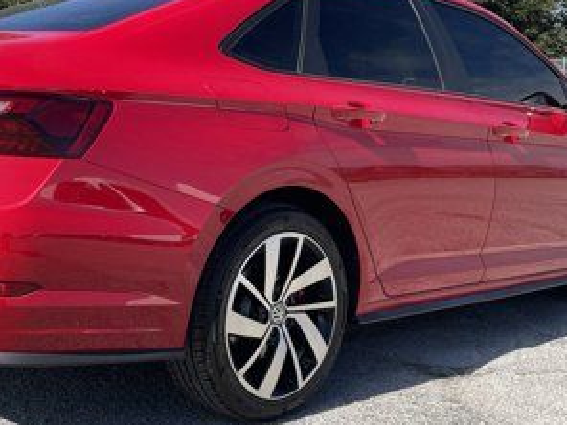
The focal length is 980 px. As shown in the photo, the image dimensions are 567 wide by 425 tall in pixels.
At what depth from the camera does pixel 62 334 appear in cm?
284

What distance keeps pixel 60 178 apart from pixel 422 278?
1.79 meters

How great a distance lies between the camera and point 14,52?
2.81 metres

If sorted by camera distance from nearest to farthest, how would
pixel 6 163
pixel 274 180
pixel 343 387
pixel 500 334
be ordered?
pixel 6 163 → pixel 274 180 → pixel 343 387 → pixel 500 334

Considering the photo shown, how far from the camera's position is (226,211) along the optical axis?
312cm

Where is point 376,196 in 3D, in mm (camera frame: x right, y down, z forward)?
(350, -62, 3720)

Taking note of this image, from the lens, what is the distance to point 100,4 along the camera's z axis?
11.7ft

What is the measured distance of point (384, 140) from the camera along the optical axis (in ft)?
12.3

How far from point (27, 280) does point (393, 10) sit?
6.94ft

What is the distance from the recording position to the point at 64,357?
2.86m

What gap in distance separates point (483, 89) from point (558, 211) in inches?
30.9

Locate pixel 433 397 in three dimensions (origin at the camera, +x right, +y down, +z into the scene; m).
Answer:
(0.57, 0.71, 3.78)

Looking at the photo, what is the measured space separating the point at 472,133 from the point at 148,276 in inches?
73.3

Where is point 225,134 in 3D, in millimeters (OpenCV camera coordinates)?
(-189, -250, 3140)

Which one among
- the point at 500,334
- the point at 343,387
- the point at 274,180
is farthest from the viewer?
the point at 500,334

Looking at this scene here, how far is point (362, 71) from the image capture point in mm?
3829

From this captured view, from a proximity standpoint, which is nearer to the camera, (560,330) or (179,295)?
(179,295)

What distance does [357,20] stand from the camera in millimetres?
3930

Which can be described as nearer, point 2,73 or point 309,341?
point 2,73

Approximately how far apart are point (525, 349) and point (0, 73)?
280 cm

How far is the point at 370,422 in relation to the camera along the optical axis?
3477 mm

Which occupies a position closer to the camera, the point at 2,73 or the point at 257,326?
the point at 2,73

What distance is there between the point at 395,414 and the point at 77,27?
1761 millimetres
